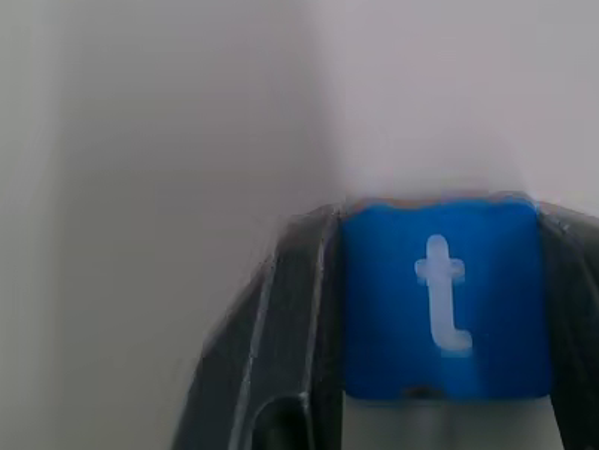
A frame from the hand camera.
Prompt: What's the z-distance of the spot at (55,358) from the camera?
Response: 101 mm

Prompt: How far is the spot at (175,139) located from the spot at (55,358)?
Response: 43 mm

Prompt: distance from camera to the spot at (300,313)?
Response: 69 mm

Prompt: Which is farther away in this picture, the spot at (538,404) or the spot at (175,139)?
Response: The spot at (175,139)

Prompt: The spot at (522,422) — depth?
Response: 87 mm

Prompt: For this image, determine the depth of the spot at (336,417).
Response: 78 mm

Prompt: the depth at the spot at (486,288)?
Response: 91 mm

